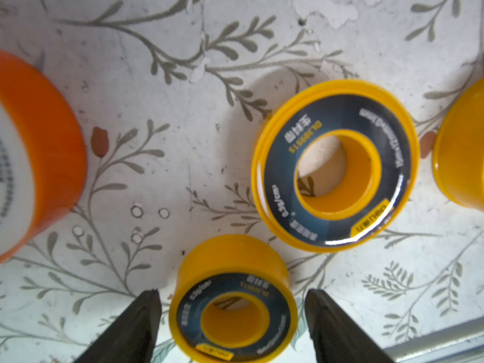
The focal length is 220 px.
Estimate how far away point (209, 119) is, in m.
0.082
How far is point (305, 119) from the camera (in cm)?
6.9
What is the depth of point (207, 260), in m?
0.087
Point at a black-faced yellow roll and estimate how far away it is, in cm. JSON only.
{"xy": [233, 307], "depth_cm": 10.4}
